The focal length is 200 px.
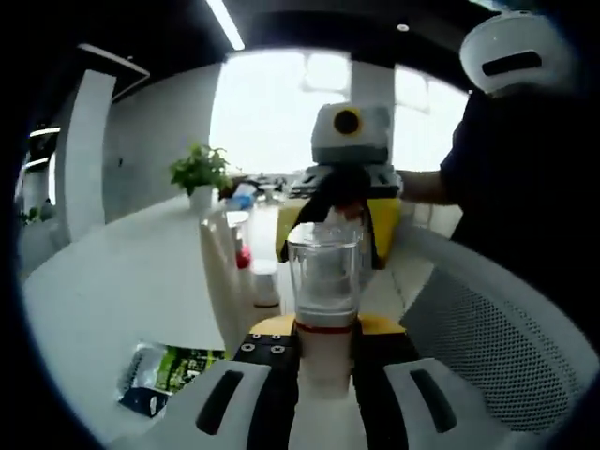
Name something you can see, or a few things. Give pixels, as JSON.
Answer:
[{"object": "green packet", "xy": [169, 370]}]

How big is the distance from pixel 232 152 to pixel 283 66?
1287 mm

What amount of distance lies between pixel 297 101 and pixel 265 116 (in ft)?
1.381

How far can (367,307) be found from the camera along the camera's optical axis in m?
0.280

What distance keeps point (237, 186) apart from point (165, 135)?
193.9 centimetres

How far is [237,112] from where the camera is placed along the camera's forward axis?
192.3 cm

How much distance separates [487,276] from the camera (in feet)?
0.455

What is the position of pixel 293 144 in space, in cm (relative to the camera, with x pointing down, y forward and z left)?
(-100.8, 216.7, 29.7)

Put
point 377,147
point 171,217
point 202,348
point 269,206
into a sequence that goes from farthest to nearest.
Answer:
point 269,206 > point 171,217 > point 202,348 > point 377,147

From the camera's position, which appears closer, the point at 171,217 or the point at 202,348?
the point at 202,348

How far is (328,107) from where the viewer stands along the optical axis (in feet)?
0.533

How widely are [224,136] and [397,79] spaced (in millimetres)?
2467

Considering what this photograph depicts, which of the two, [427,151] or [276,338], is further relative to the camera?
[427,151]

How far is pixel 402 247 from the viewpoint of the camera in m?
0.266

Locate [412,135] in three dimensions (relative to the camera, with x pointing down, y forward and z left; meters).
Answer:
(-1.332, 2.328, -1.305)

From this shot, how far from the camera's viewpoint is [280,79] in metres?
1.878

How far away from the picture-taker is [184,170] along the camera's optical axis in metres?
0.830

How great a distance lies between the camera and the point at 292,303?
12.15 inches
